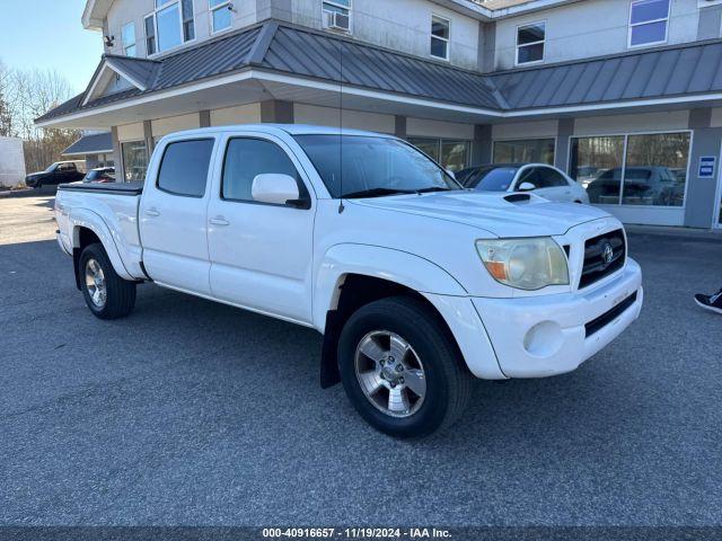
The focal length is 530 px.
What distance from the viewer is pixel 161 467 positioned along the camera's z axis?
9.87 feet

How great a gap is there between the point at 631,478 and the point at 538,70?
50.6 ft

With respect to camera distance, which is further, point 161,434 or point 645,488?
point 161,434

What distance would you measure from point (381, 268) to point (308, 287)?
70 cm

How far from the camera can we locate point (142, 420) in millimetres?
3543

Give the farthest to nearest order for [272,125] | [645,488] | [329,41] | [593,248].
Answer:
[329,41], [272,125], [593,248], [645,488]

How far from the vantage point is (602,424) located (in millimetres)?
3457

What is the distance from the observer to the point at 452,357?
2965 mm

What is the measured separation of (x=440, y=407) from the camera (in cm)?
298

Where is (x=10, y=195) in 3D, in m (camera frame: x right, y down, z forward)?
(-20.86, -4.47, 31.44)

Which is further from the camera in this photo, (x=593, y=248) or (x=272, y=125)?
(x=272, y=125)

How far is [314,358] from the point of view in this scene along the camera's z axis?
4637 mm

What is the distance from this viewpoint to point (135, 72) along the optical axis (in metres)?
13.6

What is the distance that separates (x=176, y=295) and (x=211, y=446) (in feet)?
13.4

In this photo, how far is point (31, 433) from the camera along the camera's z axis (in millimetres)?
3395

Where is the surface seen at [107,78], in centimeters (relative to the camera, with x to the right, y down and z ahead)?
(-754, -573, 1572)

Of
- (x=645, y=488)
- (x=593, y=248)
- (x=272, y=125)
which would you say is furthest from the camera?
(x=272, y=125)

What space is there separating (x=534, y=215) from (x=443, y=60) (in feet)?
47.4

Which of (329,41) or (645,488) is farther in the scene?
(329,41)

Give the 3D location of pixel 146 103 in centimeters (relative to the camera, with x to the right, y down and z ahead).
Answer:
(-527, -411, 1295)

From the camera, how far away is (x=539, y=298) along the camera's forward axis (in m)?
2.84

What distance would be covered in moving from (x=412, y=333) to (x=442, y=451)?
77 centimetres

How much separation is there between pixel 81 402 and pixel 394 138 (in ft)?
11.1
